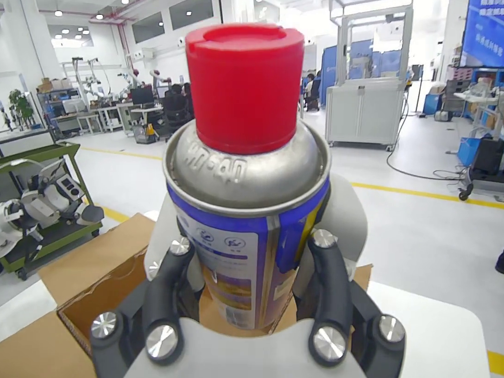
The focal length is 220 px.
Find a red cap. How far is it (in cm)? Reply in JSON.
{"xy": [243, 94], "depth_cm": 6.0}
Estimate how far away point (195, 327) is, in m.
0.062
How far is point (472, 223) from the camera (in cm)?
146.7
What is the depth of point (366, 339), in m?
0.068
